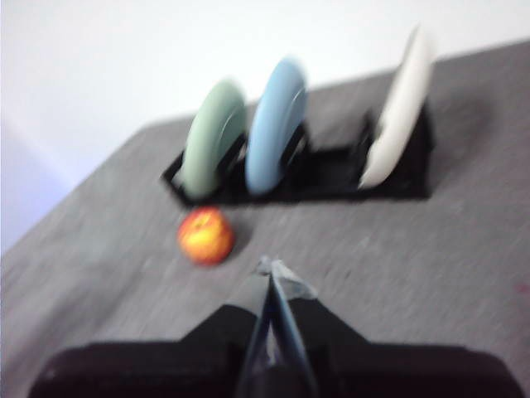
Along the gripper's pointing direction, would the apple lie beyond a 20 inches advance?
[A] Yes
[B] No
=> B
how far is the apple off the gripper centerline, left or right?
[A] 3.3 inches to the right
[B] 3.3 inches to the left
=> B
